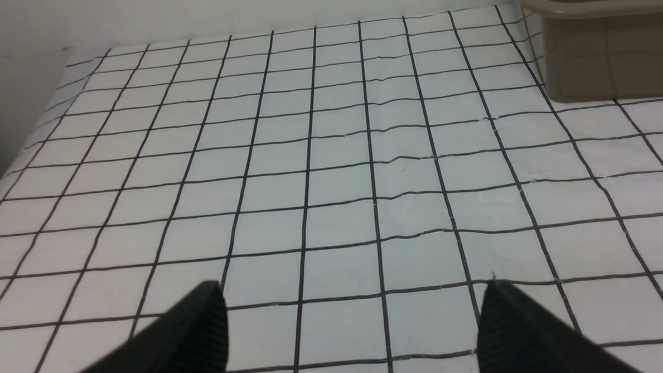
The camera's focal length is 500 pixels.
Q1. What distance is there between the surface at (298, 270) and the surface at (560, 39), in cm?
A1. Somewhere around 23.7 cm.

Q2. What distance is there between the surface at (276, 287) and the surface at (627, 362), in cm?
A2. Somewhere around 18.4 cm.

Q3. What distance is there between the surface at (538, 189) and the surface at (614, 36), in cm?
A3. Somewhere around 11.5 cm.

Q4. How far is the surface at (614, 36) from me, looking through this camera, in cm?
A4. Close to 33.4 cm.

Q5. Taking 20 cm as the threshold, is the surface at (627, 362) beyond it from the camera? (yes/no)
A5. Yes.

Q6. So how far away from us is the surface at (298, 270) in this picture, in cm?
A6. Maybe 30.3 cm.

